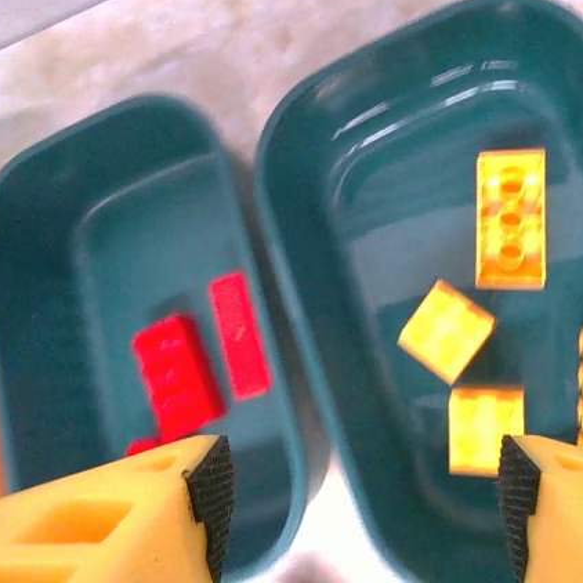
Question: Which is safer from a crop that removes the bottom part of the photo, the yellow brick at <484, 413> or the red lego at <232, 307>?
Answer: the red lego

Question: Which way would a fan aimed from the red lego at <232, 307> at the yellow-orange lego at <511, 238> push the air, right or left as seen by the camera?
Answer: right

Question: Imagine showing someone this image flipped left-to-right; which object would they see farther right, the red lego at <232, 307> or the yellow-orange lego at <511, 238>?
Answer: the red lego

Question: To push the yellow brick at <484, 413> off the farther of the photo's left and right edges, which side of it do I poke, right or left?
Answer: right

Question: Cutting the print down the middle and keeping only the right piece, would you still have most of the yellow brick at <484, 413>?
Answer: yes

